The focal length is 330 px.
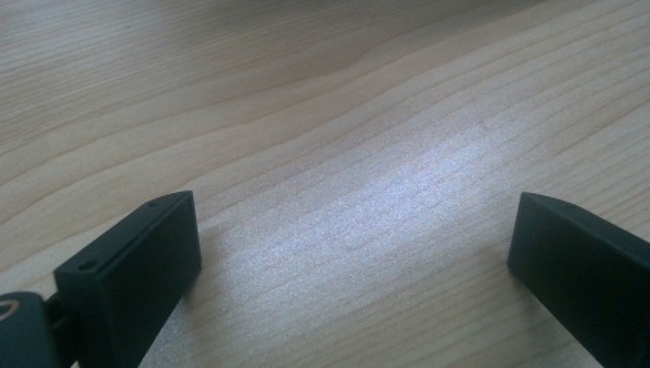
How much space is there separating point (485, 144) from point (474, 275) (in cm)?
6.8

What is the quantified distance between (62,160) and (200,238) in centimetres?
8.8

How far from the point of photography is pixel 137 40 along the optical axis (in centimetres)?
20.4

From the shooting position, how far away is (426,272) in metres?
0.139

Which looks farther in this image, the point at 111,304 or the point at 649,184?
the point at 649,184

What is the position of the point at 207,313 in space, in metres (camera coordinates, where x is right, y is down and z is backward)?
(-0.043, 0.047, -0.121)

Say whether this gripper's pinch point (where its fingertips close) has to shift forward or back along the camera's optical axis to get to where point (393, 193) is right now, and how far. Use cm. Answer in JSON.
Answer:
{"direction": "forward", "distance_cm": 4.2}

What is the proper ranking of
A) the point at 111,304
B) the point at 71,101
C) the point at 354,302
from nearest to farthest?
the point at 111,304 < the point at 354,302 < the point at 71,101

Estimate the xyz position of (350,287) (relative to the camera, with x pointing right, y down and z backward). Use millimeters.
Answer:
(11, 42, -136)

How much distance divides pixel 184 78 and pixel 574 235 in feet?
0.625

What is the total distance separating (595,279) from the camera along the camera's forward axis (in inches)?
3.04

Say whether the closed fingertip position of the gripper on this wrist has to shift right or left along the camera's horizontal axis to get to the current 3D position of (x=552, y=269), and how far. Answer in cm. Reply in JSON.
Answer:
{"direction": "right", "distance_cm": 5.0}

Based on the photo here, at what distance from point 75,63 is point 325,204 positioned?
17.5cm

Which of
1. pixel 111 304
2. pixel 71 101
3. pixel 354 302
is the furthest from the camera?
pixel 71 101

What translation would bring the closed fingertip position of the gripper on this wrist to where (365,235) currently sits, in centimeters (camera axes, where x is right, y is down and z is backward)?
(0.8, 1.5, -3.3)

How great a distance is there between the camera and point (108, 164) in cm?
16.3

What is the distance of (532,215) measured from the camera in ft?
0.304

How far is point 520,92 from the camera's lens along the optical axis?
18.4 centimetres

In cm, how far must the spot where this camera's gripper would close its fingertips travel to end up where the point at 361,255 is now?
3.8

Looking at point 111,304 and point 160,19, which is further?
point 160,19

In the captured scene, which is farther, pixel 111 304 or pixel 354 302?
pixel 354 302

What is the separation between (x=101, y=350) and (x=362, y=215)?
0.106 metres

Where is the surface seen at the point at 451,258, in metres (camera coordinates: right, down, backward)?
(0.054, 0.031, -0.142)

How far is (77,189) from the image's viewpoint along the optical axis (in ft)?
0.513

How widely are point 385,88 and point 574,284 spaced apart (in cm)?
13.0

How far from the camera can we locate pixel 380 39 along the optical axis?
8.02 inches

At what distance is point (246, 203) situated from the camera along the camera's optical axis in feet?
0.507
